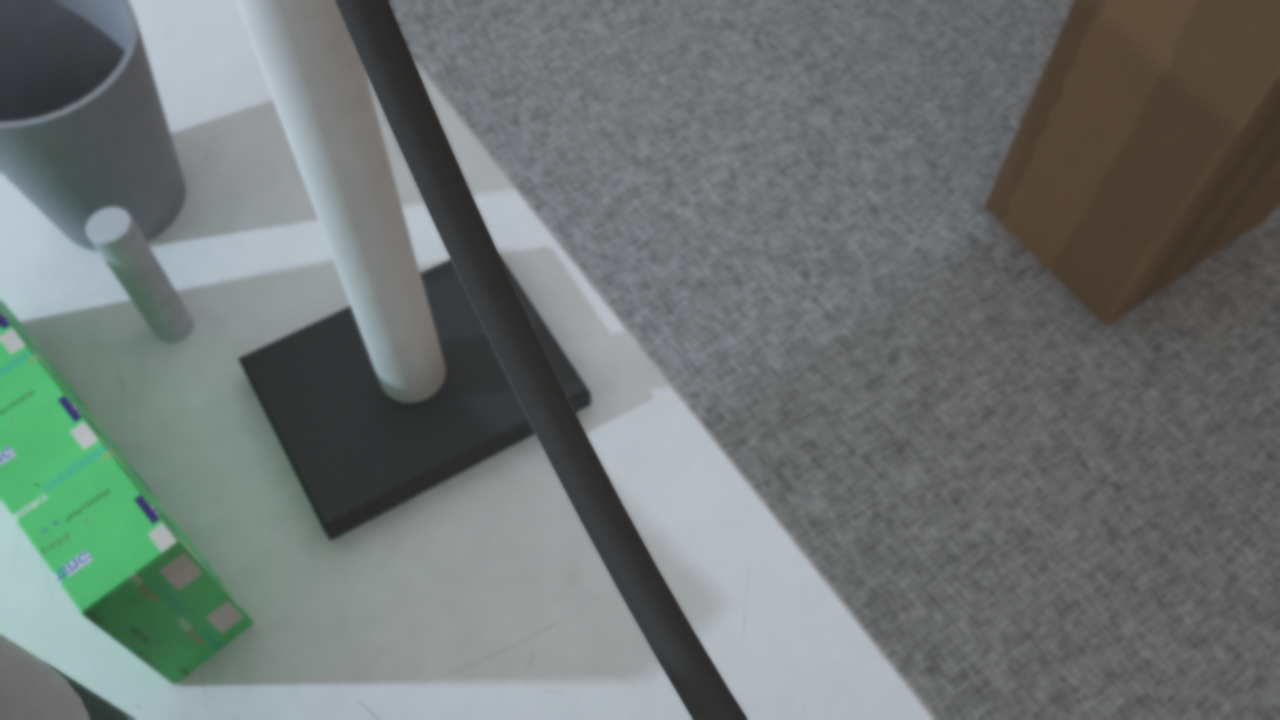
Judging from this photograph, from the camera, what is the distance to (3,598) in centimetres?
47.7

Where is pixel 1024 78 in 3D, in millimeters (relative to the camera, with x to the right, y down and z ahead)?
(534, -391, 1642)

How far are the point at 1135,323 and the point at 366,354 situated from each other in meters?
1.181

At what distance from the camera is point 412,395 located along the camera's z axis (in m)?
0.501

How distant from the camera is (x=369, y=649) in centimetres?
46.8

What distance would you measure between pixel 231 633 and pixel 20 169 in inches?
8.37

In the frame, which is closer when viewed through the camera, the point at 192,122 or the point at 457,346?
the point at 457,346

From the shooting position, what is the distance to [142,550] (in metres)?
0.392

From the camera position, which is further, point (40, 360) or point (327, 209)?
point (40, 360)

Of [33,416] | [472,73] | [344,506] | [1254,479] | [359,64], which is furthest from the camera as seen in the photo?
[472,73]

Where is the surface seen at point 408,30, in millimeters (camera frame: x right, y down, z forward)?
(-328, -466, 1673)

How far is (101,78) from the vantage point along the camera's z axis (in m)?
0.550

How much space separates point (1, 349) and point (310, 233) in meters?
0.167

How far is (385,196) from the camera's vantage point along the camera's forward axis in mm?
393

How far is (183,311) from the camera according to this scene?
0.527 metres

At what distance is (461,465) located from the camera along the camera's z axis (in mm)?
499

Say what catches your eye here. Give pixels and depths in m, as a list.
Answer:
- cylinder (140, 274): 0.489 m
